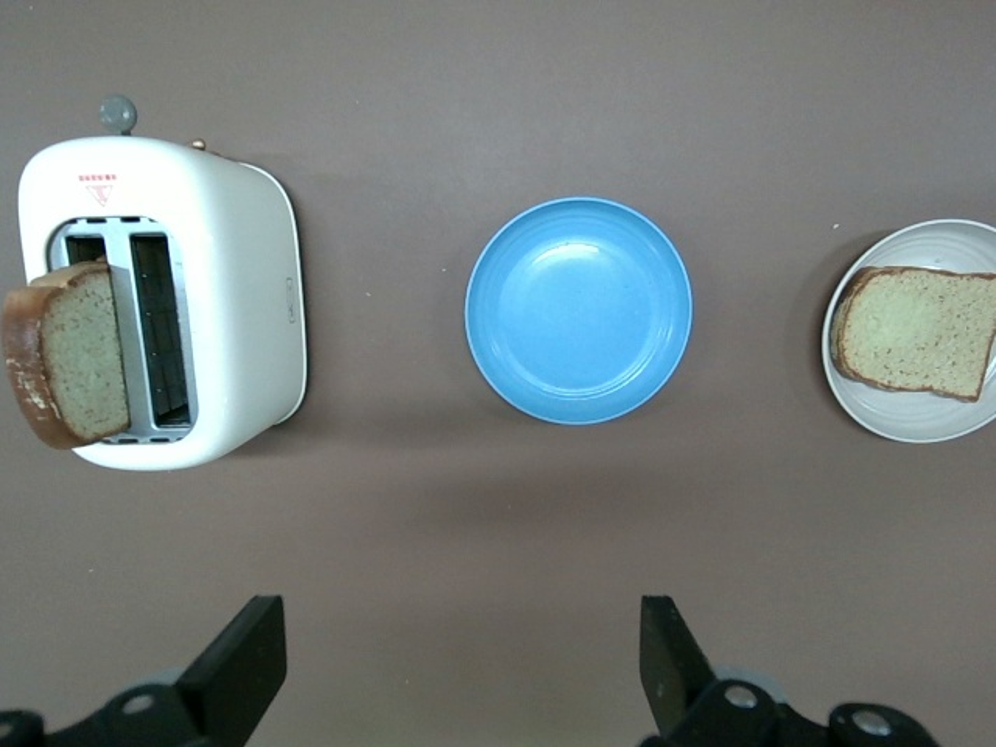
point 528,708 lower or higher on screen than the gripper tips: lower
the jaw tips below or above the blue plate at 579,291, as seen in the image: below
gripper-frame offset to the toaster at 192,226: left: 19.0 centimeters; up: 14.1 centimeters; forward: 23.4 centimeters
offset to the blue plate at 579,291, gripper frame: right: 7.8 centimeters; up: 10.8 centimeters; forward: 39.0 centimeters
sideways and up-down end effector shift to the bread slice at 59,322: left: 24.5 centimeters; up: 7.9 centimeters
